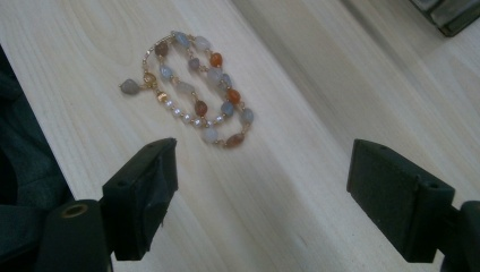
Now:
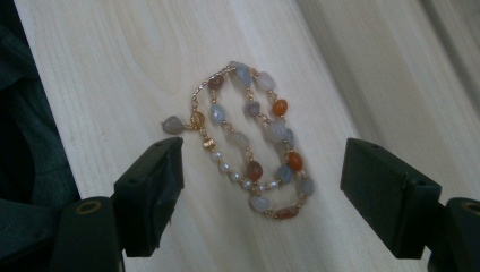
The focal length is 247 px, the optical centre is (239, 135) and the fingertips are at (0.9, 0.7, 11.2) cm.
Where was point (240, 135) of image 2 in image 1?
[185, 84]
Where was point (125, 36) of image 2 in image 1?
[83, 28]
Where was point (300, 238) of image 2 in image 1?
[251, 162]
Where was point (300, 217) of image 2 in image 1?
[247, 142]
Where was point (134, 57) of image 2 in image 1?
[92, 42]
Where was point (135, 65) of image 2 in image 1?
[93, 47]
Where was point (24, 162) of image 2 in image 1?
[5, 174]
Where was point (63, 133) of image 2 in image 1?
[37, 109]
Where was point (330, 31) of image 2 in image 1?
[249, 1]
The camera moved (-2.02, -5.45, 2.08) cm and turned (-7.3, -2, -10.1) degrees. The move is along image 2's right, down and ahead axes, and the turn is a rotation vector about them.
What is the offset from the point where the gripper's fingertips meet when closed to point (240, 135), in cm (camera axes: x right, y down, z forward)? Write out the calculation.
Same point in image 1: (185, 84)
Lens distortion: small
Without the rotation = (185, 84) rotated by (7.3, 2, 10.1) degrees = (205, 42)
Disparity in y = 42 − 135 = -93 px
Pixels from centre = 42 − 135 = -93 px
Depth = (focal length × move down − pixels from centre × move ahead) / disparity = (247 × (-5.45) − (-93) × 2.08) / (-93) = (-1346.15 − (-193.44)) / (-93) = -1152.71 / (-93) = 12.4 cm
Right of the camera = (x − centre x) × depth / focal length = (240 − 239) × 12.4 / 247 = 0.1 cm
Down from the camera = (y − centre y) × depth / focal length = (135 − 135) × 12.4 / 247 = 0.0 cm
From the fingertips = (right, down, depth) − fingertips = (0.1, 0.0, 12.4) − (0.9, 0.7, 11.2) = (-0.8, -0.7, 1.2) cm
Between the fingers? maybe
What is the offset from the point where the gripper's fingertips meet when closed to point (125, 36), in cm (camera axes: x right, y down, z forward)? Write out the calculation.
Same point in image 1: (83, 28)
Lens distortion: small
Without the rotation = (83, 28) rotated by (7.3, 2, 10.1) degrees = (109, -36)
Disparity in y = -36 − 36 = -72 px
Pixels from centre = -36 − 135 = -171 px
Depth = (focal length × move down − pixels from centre × move ahead) / disparity = (247 × (-5.45) − (-171) × 2.08) / (-72) = (-1346.15 − (-355.68)) / (-72) = -990.47 / (-72) = 13.8 cm
Right of the camera = (x − centre x) × depth / focal length = (125 − 239) × 13.8 / 247 = -6.4 cm
Down from the camera = (y − centre y) × depth / focal length = (36 − 135) × 13.8 / 247 = -5.5 cm
From the fingertips = (right, down, depth) − fingertips = (-6.4, -5.5, 13.8) − (0.9, 0.7, 11.2) = (-7.3, -6.2, 2.6) cm
Between the fingers? no
